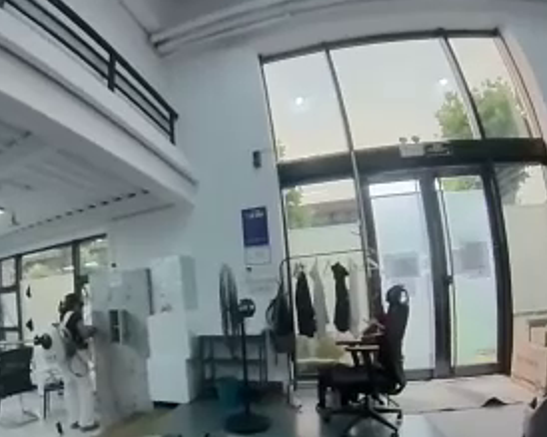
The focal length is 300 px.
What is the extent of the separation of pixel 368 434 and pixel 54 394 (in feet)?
13.071

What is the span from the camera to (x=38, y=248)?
396.6 cm

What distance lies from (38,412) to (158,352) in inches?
79.88

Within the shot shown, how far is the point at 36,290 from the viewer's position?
13.057 ft

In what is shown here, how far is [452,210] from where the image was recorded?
363.1 centimetres

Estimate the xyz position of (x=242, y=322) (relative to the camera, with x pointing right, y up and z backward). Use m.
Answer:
(-0.231, -0.836, -2.362)

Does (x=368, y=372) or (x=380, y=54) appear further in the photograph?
(x=380, y=54)

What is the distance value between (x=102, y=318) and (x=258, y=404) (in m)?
2.098

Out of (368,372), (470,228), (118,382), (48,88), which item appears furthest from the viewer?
(470,228)

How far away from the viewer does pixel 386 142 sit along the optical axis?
12.824 feet

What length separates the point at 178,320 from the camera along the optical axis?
2.957 metres

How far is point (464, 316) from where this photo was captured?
10.886 ft

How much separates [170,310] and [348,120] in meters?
3.219

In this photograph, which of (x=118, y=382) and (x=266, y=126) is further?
(x=266, y=126)

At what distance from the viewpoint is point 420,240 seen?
141.93 inches

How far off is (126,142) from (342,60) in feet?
10.699

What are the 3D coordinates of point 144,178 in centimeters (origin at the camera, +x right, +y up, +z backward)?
(-123.0, 43.0, -282.4)

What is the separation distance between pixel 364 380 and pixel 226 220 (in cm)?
230.5

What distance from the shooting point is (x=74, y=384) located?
8.086ft

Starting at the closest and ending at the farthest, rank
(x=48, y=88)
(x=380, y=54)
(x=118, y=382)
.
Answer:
(x=48, y=88)
(x=118, y=382)
(x=380, y=54)

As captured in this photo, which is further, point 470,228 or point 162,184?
point 470,228

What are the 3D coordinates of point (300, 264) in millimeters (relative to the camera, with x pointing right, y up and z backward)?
(307, -501, -3414)

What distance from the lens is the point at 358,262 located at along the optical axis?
3.466 m
